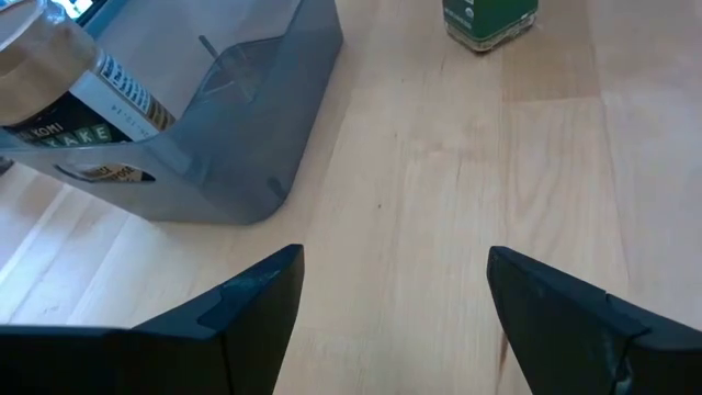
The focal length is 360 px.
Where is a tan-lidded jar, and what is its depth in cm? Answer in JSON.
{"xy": [74, 102], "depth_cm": 15.7}
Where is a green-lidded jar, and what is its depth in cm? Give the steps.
Location: (486, 22)
Opposite edges: (445, 25), (530, 25)
Span in the image = 530 - 445 = 85 px
True span: about 5.2 cm
Distance from the camera = focal length * true span / span in the image = 360 * 5.2 / 85 = 22.0 cm
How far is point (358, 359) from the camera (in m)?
0.150
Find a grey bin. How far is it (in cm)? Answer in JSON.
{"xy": [221, 162], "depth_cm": 16.3}
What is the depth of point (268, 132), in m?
0.182
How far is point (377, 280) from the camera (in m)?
0.165
